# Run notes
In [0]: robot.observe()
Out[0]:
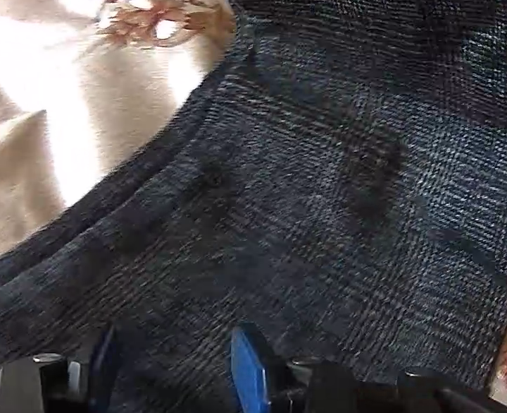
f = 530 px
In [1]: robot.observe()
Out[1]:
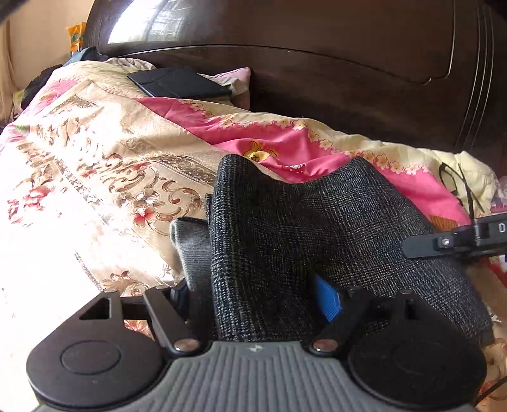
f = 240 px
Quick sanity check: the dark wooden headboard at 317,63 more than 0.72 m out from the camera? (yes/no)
no

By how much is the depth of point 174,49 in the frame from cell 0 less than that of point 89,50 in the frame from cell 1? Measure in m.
0.252 m

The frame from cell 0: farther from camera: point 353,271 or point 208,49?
point 208,49

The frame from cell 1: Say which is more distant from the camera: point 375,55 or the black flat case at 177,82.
the black flat case at 177,82

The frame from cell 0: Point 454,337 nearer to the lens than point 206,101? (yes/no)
yes

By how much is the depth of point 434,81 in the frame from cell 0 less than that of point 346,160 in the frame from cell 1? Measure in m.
0.066 m

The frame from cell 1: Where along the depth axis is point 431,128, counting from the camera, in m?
0.359 m

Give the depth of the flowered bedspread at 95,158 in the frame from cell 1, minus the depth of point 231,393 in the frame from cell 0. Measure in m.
0.149 m

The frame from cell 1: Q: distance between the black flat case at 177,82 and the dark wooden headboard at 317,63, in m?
0.302 m

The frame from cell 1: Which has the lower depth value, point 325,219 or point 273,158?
point 325,219

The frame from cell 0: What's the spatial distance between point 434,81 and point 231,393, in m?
0.146 m

